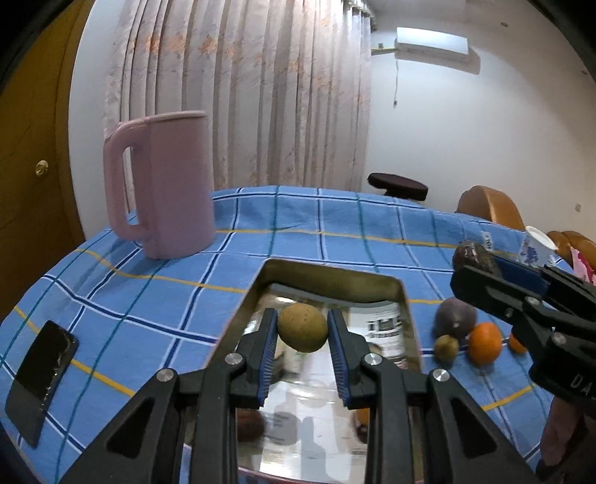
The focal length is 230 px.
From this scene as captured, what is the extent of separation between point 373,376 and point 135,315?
24.8cm

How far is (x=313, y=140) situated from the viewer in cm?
156.6

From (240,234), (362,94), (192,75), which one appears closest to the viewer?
(240,234)

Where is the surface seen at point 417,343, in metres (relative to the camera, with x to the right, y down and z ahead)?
(0.091, 0.067, 0.152)

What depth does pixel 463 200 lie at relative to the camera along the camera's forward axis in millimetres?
1649

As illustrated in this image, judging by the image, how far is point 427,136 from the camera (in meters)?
1.98

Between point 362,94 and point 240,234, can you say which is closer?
point 240,234

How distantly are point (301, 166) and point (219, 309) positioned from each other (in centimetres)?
145.2

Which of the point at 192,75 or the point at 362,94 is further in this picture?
the point at 362,94

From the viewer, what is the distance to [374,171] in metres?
2.46

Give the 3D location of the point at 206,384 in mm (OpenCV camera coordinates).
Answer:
(-31, 42, 63)

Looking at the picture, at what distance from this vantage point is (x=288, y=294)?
10.05 inches

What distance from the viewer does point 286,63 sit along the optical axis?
3.287 ft

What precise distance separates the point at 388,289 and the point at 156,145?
334 mm

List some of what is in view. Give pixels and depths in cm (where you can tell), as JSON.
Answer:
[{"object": "blue checked tablecloth", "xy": [335, 220], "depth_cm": 40.6}, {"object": "open metal tin", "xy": [328, 277], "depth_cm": 24.4}, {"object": "pink jug", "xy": [164, 182], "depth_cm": 25.9}, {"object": "orange", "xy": [485, 343], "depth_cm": 15.9}, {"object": "white mug", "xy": [536, 248]}, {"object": "purple fruit", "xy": [455, 318], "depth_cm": 18.1}]

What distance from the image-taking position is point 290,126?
1.25 metres

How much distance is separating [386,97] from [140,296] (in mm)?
2799

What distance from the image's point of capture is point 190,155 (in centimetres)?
26.8
